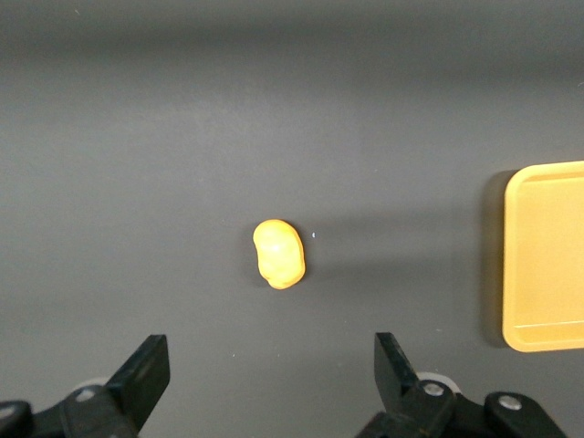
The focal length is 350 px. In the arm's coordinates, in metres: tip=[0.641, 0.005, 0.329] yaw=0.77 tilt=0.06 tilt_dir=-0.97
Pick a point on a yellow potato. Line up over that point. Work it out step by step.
Yellow potato: at (276, 239)
Where the gripper would land: (289, 238)
Error right in the image ~ -0.015 m
Error up in the image ~ -0.001 m
Image right, in the arm's axes = (cos(yaw), sin(yaw)) = (cos(0.77), sin(0.77)) = (0.718, 0.696)
Image up, in the arm's axes = (-sin(yaw), cos(yaw)) = (-0.696, 0.718)
Move = error right * image right + error up * image up = -0.015 * (0.718, 0.696) + (-0.001) * (-0.696, 0.718) = (-0.010, -0.011) m
Target = tip + move = (0.641, 0.005) + (-0.010, -0.011) = (0.631, -0.006) m
Length of the move = sqrt((-0.010)**2 + (-0.011)**2) = 0.015 m
Lined up already (within 0.02 m)? 0.015 < 0.02, so yes
